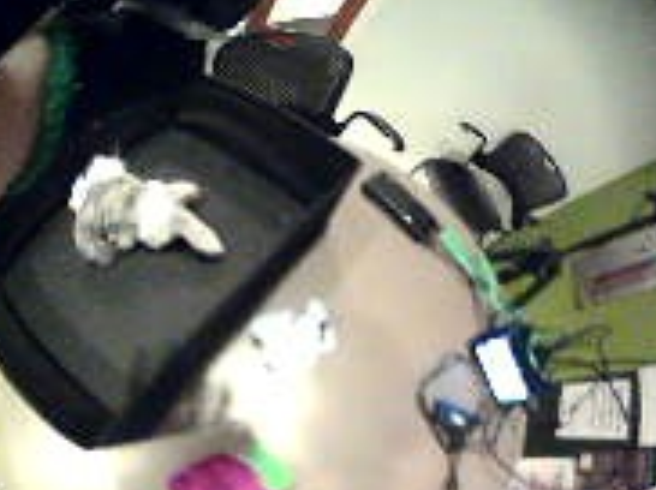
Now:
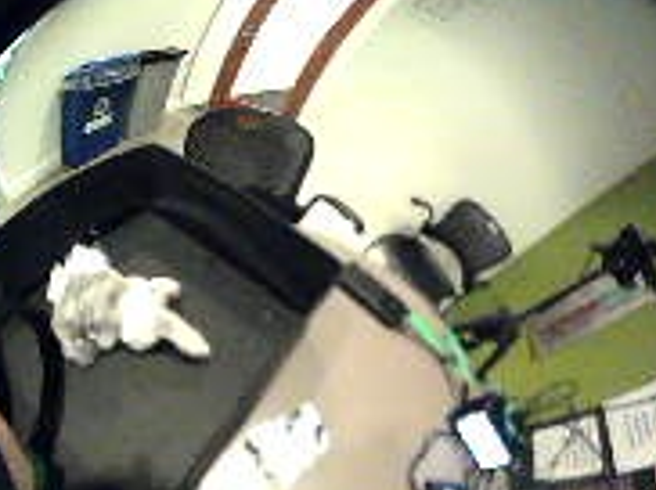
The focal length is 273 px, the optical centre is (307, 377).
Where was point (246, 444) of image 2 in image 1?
[251, 334]
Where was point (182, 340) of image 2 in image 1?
[196, 238]
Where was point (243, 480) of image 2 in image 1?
[243, 369]
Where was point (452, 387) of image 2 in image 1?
[477, 311]
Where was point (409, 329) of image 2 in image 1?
[438, 246]
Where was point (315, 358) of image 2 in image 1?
[331, 260]
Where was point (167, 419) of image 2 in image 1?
[177, 310]
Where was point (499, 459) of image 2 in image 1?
[516, 392]
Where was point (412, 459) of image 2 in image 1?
[424, 376]
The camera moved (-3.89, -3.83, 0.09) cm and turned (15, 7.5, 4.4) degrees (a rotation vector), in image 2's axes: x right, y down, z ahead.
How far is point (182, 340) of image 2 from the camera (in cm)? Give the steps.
In image 1: (196, 238)
Lens distortion: too large to triangulate
Estimated depth ≈ 30.2 cm
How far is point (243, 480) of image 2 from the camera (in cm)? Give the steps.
In image 1: (243, 369)
Lens distortion: too large to triangulate
Estimated depth ≈ 30.5 cm
